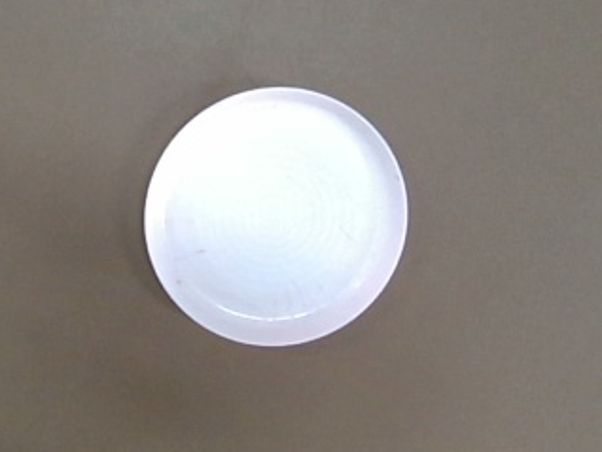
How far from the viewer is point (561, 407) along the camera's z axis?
1.972ft

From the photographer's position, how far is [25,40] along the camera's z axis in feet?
1.593

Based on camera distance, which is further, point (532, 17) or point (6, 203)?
point (532, 17)

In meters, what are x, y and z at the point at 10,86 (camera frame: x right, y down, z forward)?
(-0.202, -0.098, 0.490)

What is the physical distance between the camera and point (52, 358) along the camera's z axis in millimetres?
531

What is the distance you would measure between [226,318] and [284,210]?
0.295 feet

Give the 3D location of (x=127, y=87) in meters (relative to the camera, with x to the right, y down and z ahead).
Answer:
(-0.121, -0.097, 0.503)

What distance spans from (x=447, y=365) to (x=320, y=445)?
115 millimetres

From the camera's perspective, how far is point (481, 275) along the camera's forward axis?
22.42 inches

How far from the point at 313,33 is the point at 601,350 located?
0.328m

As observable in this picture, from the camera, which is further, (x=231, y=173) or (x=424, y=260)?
(x=424, y=260)

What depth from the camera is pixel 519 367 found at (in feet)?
1.933

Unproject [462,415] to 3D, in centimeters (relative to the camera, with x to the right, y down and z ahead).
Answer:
(12.4, 14.8, 59.0)

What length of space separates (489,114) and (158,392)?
0.317m

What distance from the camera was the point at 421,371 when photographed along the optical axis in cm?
57.7

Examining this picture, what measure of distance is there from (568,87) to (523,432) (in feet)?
0.868

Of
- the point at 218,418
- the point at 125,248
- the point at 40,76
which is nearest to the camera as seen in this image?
the point at 40,76

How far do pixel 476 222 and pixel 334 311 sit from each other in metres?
0.122

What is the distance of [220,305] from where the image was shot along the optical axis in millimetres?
537

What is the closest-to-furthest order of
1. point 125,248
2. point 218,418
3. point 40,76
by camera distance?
point 40,76
point 125,248
point 218,418

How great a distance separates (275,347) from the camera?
1.824ft

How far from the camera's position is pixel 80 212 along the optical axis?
0.514m

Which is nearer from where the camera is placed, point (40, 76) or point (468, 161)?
point (40, 76)
